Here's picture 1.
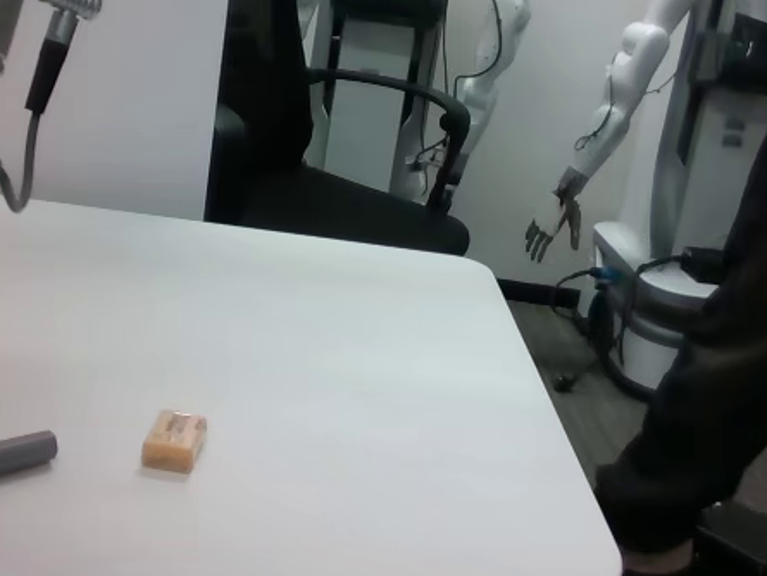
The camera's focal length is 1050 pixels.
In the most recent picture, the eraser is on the left.
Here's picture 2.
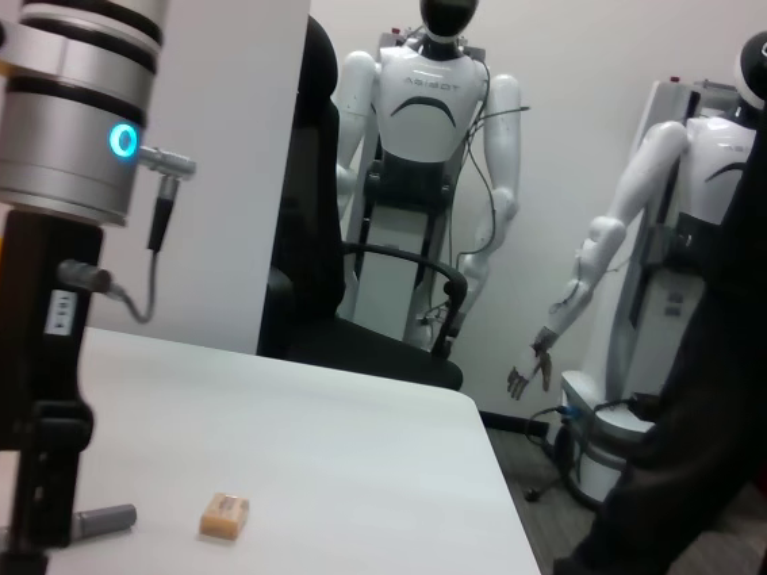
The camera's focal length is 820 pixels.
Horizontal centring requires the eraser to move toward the right.
